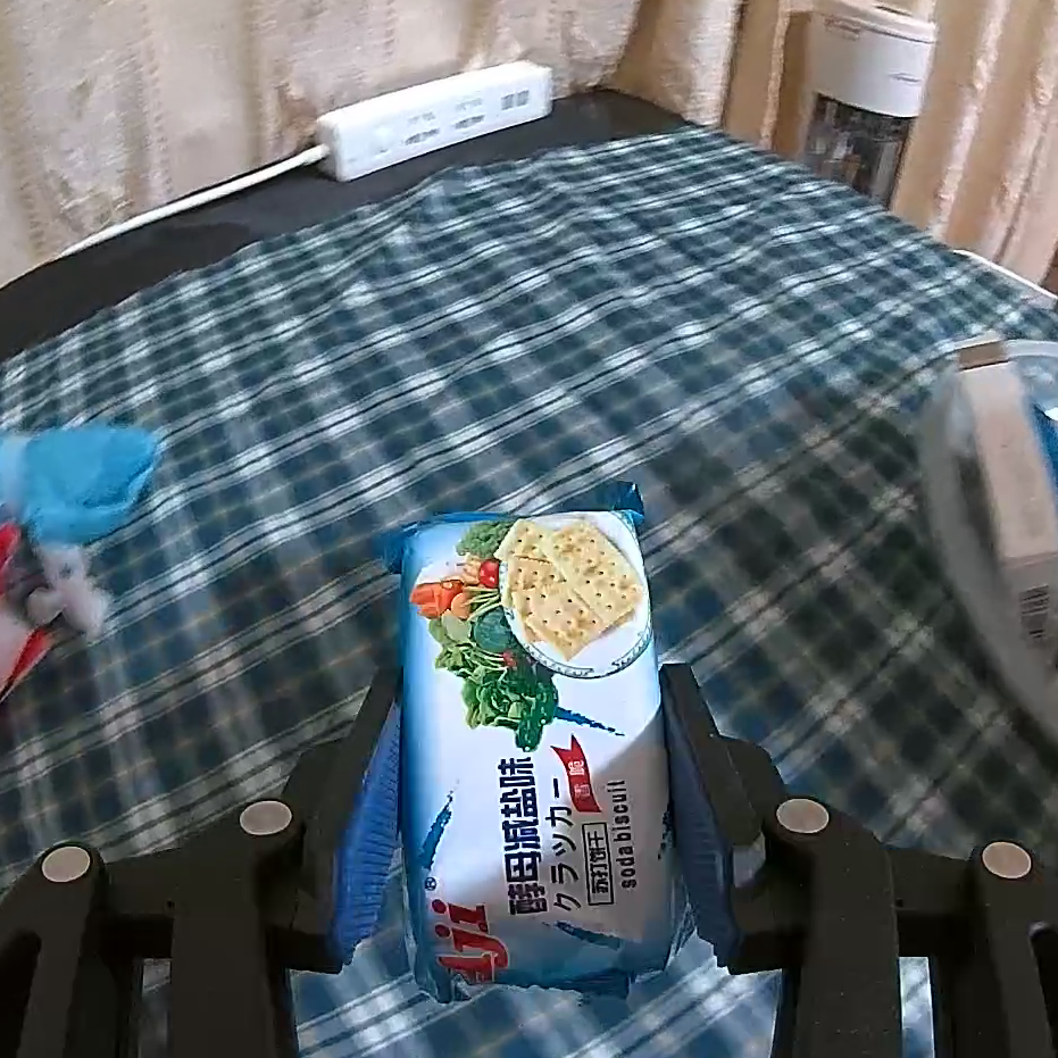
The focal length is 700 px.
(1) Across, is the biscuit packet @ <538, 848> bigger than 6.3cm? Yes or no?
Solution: no
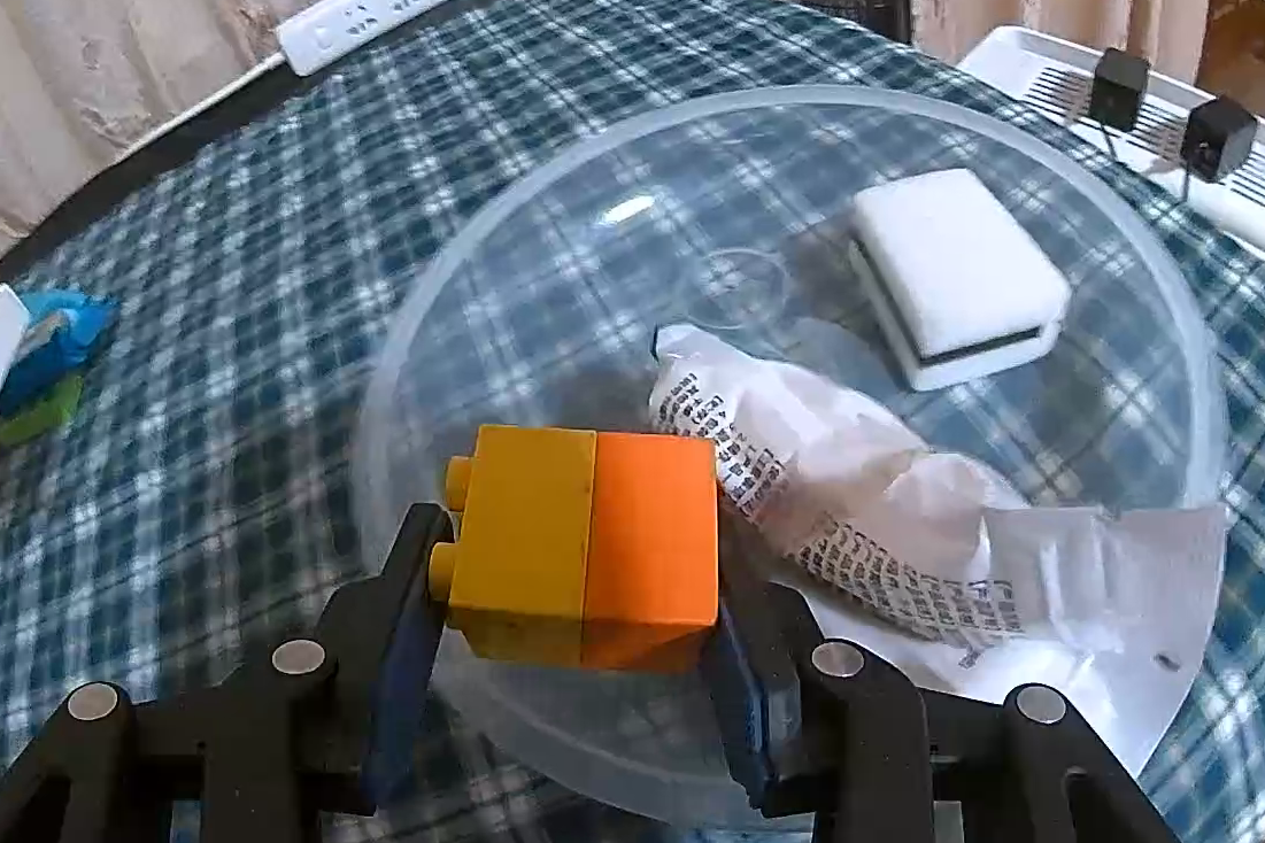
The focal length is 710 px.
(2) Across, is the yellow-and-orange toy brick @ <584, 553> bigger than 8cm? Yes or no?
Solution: no
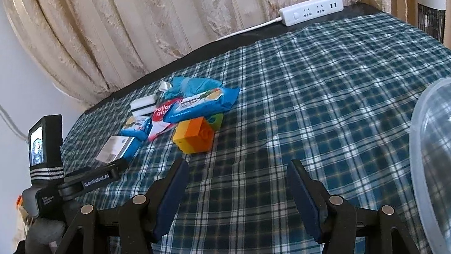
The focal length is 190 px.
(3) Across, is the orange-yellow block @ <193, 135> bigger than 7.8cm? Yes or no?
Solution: no
